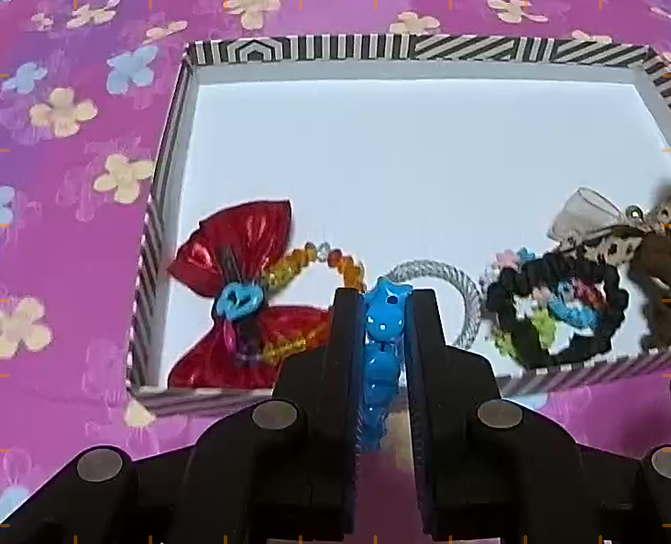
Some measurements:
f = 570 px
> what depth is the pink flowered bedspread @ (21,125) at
Approx. 0.334 meters
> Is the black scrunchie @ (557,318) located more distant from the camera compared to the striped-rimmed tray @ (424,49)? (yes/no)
No
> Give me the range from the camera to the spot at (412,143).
Approx. 0.330 meters
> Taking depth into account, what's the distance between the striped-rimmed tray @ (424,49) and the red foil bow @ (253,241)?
Approx. 0.174 meters
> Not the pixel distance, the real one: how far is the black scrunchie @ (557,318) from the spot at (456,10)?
Approx. 0.283 meters
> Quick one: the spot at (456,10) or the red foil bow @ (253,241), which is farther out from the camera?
The spot at (456,10)
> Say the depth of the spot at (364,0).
Approx. 0.404 meters
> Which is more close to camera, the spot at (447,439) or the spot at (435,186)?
The spot at (447,439)
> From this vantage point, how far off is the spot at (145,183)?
Approx. 0.315 meters
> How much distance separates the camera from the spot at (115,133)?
Approx. 0.336 meters
